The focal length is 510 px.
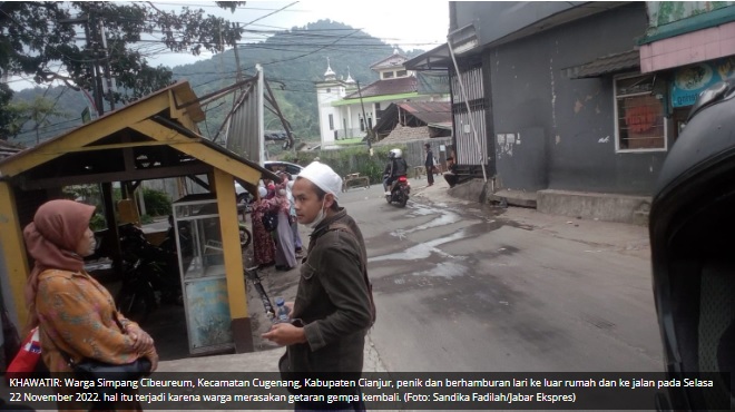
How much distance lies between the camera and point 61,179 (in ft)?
16.9

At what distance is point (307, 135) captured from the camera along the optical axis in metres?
53.2

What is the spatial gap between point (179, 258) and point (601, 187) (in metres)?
8.38

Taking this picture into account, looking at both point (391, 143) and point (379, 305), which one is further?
point (391, 143)

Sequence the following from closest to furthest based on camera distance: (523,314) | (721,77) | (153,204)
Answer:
(523,314) < (721,77) < (153,204)

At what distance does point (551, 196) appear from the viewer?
36.2ft

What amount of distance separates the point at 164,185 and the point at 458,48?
575 inches

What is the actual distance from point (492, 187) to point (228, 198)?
9.63 meters

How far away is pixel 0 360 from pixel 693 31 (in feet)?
31.2

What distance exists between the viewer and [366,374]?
429 centimetres

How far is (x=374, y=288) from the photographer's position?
6.89 meters

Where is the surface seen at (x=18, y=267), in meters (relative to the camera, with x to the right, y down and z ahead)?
(-3.28, 0.58, 4.78)

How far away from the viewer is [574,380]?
3852 millimetres

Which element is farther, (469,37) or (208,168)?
(469,37)

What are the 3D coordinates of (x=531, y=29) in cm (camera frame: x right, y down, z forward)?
(355, -381, 1098)

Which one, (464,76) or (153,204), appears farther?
(153,204)

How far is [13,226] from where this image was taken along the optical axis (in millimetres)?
4770

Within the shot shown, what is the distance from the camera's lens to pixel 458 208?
1323cm

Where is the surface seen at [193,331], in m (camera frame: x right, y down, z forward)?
(-1.88, 1.35, 5.47)

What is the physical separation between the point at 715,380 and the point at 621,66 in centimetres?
810

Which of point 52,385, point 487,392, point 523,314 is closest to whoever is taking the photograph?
point 52,385

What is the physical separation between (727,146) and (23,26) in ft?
54.9

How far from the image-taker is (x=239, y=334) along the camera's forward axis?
17.5 feet
